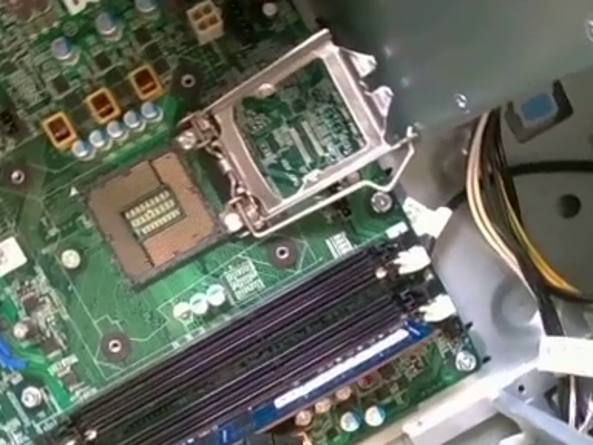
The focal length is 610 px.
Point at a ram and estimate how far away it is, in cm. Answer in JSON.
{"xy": [345, 370], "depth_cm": 22.1}
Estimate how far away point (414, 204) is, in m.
0.248
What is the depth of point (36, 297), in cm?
23.9
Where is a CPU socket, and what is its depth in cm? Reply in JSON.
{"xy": [147, 212], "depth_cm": 23.6}
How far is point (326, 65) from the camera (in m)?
0.214
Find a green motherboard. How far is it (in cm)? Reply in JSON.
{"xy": [44, 281], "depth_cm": 23.8}
